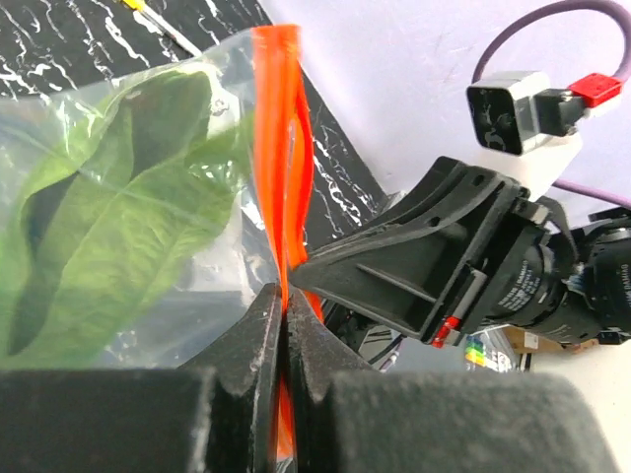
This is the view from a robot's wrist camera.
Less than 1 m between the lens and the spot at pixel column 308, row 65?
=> yes
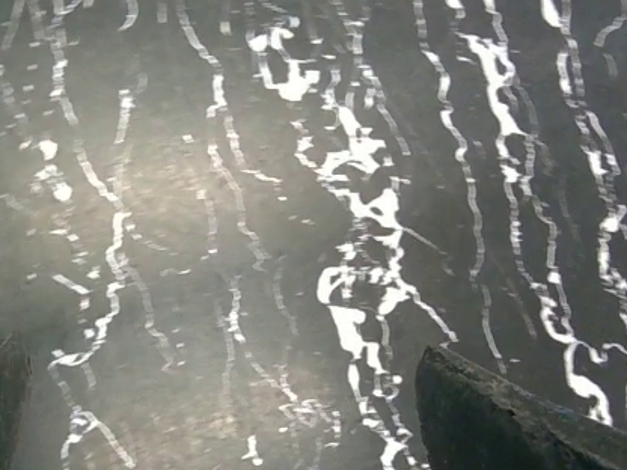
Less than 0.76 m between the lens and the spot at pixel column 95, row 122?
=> yes
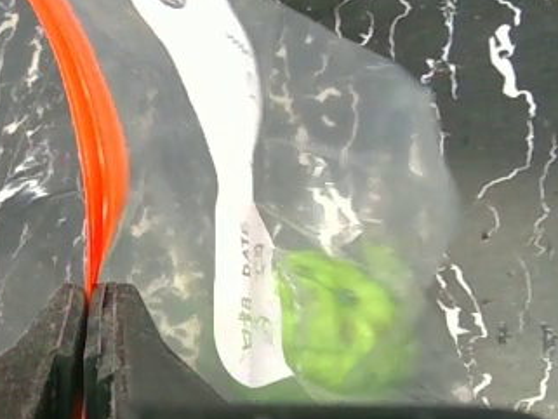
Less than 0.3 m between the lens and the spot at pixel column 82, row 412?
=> yes
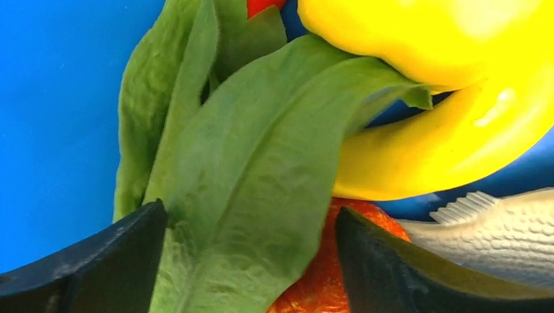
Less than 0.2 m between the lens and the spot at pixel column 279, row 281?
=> yes
